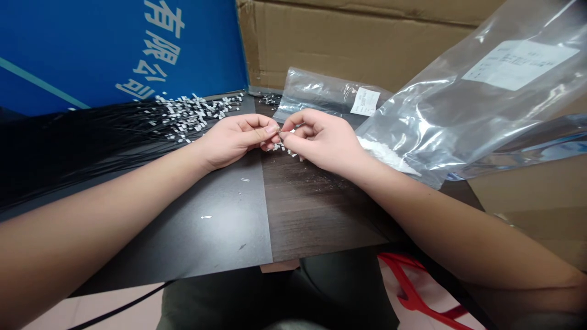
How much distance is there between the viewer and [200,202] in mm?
220

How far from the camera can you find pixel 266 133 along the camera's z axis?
210mm

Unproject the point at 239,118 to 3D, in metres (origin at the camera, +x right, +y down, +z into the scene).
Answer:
(-0.069, -0.089, 0.207)

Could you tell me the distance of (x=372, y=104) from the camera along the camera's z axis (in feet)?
1.01

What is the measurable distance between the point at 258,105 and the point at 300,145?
0.26 m

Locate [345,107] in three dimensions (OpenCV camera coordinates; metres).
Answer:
(0.123, -0.167, 0.312)

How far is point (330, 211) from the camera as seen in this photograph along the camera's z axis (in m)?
0.23

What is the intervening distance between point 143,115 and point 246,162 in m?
0.22

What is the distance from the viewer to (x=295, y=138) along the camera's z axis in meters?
0.19

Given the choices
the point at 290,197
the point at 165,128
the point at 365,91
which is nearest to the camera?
the point at 290,197

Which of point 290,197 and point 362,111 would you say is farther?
point 362,111

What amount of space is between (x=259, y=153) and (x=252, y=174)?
0.06 metres

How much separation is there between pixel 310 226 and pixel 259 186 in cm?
11.0

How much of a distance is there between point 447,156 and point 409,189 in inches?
5.11

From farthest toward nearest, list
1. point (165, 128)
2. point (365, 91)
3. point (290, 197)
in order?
point (365, 91), point (165, 128), point (290, 197)

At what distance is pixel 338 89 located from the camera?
0.30 meters

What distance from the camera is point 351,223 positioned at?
22.0 centimetres

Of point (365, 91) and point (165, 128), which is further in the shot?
point (365, 91)

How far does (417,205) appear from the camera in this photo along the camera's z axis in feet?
0.58

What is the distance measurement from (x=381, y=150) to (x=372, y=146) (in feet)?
0.06

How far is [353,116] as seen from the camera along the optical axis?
31.7 cm

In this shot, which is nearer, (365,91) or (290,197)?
(290,197)

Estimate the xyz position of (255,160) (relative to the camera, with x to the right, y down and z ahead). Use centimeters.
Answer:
(-6.0, -1.4, 26.8)
